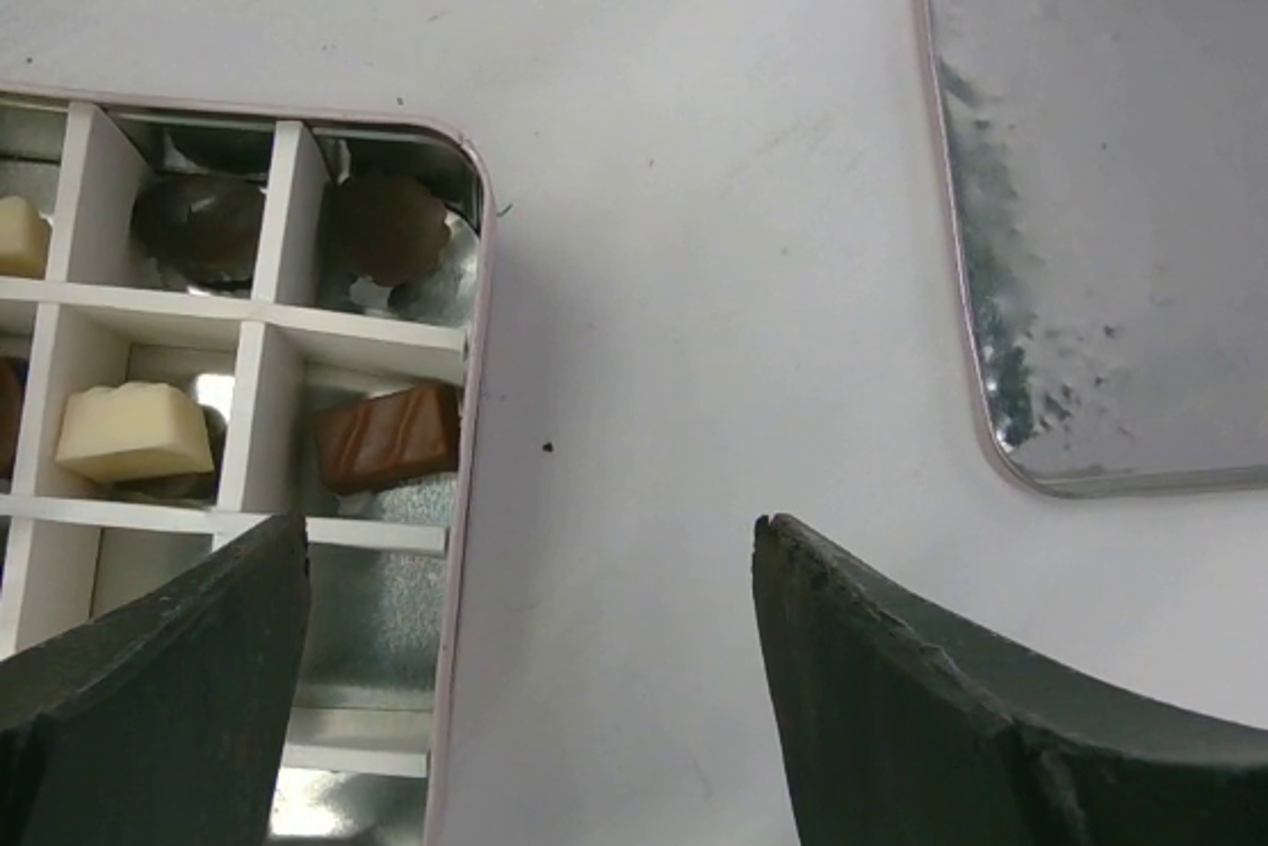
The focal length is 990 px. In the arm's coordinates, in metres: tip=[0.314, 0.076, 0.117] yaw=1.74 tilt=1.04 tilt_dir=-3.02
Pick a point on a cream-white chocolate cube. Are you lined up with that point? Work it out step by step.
Cream-white chocolate cube: at (128, 429)
Spot straight below the gripper: (497, 549)
Gap right in the picture ≈ -0.081 m
Gap up in the picture ≈ 0.024 m
Picture right, in the arm's axes = (cos(yaw), sin(yaw)) = (cos(1.74), sin(1.74)) = (-0.168, 0.986)
Picture up, in the arm's axes = (-sin(yaw), cos(yaw)) = (-0.986, -0.168)
Move = gap right * picture right + gap up * picture up = -0.081 * (-0.168, 0.986) + 0.024 * (-0.986, -0.168) = (-0.010, -0.084) m
Target = tip + move = (0.314, 0.076) + (-0.010, -0.084) = (0.304, -0.008) m
Distance to move = sqrt((-0.010)^2 + (-0.084)^2) = 0.085 m
Lined up (within 0.02 m)? 0.085 >= 0.02, so no
